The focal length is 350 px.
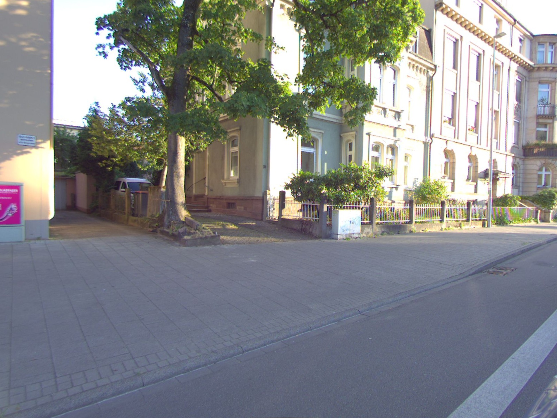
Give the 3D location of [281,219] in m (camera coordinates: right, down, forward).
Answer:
(0.14, 0.39, 13.25)

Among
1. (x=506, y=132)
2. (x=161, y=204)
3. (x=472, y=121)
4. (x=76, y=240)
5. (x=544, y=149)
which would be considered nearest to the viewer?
(x=76, y=240)

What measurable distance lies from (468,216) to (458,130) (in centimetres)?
887

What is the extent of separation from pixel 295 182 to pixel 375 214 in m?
4.21

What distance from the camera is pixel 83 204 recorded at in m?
22.4

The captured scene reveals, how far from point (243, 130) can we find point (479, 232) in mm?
11237

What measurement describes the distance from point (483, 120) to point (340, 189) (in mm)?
20024

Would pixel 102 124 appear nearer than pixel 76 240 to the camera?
No

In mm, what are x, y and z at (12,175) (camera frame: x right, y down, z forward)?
(-6335, -780, 8408)

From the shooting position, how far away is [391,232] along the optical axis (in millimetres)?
13505

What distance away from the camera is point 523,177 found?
30932mm

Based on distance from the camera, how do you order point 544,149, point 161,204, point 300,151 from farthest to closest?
point 544,149 → point 300,151 → point 161,204

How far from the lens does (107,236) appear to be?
9.49 metres

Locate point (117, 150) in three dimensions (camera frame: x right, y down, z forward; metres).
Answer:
(-5.54, -1.94, 12.03)

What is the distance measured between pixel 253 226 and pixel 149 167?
443cm

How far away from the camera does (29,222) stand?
8629 millimetres

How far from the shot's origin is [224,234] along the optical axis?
34.8ft

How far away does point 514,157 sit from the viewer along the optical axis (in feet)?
97.1

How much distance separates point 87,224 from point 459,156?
75.0 feet

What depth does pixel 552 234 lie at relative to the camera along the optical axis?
15.4m

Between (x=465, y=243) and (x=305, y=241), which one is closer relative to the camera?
(x=305, y=241)

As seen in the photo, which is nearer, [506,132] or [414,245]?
[414,245]

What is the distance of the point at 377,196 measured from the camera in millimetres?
14735
